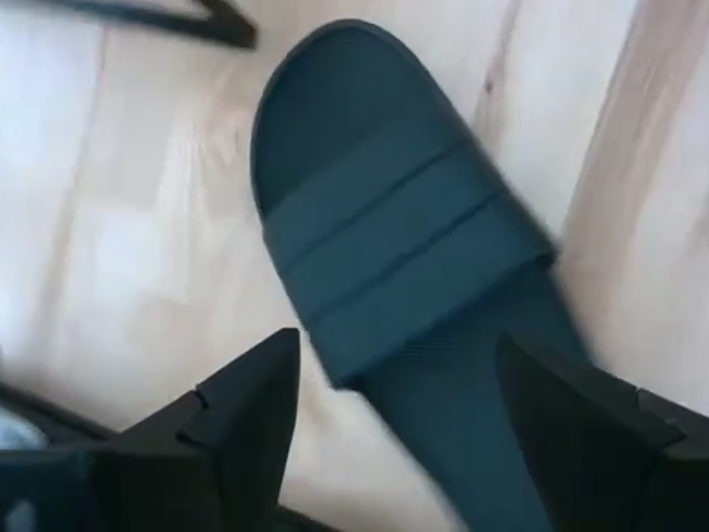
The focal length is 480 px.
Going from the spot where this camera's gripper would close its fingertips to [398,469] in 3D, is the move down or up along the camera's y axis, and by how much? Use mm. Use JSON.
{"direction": "down", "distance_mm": 76}

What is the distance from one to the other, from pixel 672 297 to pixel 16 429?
12.86 inches

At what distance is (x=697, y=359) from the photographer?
18.8 cm

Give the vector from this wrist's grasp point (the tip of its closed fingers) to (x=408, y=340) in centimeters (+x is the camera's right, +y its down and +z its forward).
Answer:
(0.6, 0.5, 4.9)

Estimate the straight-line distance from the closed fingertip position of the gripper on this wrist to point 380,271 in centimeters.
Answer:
5.3

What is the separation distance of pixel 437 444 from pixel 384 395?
1.20 inches

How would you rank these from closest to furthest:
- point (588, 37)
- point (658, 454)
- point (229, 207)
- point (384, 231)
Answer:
point (658, 454) < point (384, 231) < point (588, 37) < point (229, 207)

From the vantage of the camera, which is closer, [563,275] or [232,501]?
[232,501]

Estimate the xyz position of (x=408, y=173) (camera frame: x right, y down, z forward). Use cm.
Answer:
(1.8, -3.1, 15.8)

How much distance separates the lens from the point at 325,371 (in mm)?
166

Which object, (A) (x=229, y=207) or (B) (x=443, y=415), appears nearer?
(B) (x=443, y=415)

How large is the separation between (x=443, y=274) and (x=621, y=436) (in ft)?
0.299

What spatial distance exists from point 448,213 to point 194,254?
0.142 meters

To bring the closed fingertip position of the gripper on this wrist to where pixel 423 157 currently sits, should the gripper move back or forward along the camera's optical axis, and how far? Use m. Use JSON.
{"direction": "forward", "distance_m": 0.048}

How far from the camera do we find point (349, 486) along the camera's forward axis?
0.230m

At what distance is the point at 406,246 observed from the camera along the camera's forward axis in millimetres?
156

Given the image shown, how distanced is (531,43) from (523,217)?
0.290ft

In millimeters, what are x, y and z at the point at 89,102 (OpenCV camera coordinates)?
(-139, -86, 251)

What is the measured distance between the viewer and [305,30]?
21.8 cm

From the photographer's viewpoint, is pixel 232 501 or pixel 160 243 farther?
pixel 160 243

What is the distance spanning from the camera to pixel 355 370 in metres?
0.163

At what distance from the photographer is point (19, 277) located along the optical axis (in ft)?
0.891

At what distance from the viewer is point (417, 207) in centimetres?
15.6

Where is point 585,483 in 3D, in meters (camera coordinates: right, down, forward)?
(0.036, 0.034, 0.073)

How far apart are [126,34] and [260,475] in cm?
24.6

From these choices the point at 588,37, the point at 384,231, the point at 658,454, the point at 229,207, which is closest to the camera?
the point at 658,454

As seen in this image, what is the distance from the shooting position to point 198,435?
0.199 ft
